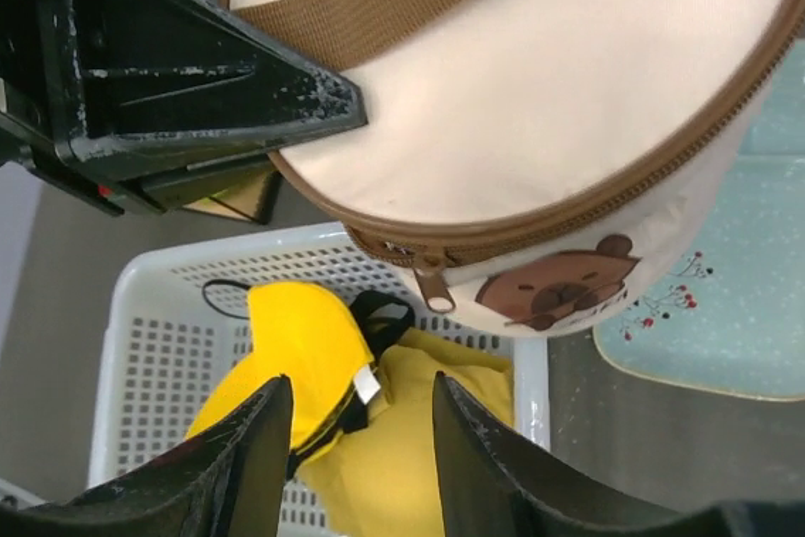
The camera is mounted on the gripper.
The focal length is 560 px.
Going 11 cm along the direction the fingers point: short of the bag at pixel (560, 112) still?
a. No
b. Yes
a.

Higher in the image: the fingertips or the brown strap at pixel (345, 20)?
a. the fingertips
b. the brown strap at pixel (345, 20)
b.

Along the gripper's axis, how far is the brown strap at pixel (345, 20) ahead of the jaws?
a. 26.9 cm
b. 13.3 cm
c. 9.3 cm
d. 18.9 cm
c.

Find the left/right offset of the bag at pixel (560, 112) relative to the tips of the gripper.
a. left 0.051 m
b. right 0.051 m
b.

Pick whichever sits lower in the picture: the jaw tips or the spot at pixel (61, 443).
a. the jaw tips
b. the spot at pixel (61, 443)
b.

